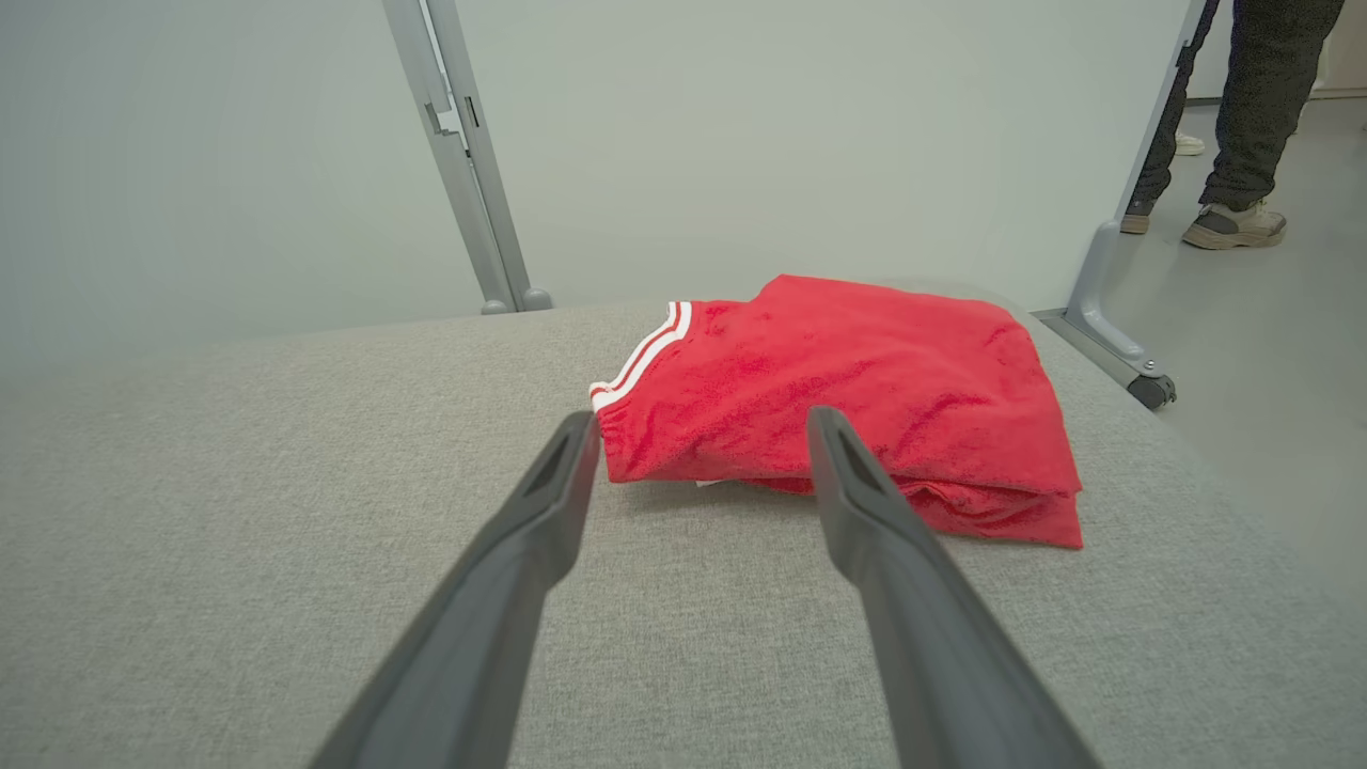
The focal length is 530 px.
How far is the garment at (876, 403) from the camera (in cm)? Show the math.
True span ≈ 20.2 cm
Opposite edges: (624, 366), (1064, 431)
Apparent span = sqrt((1064 - 624)^2 + (431 - 366)^2) = 445 px
Depth = focal length * true span / apparent span = 530 * 20.2 / 445 = 24.1 cm
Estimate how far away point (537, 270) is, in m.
0.75
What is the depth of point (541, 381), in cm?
35.4
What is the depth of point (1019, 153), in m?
0.73
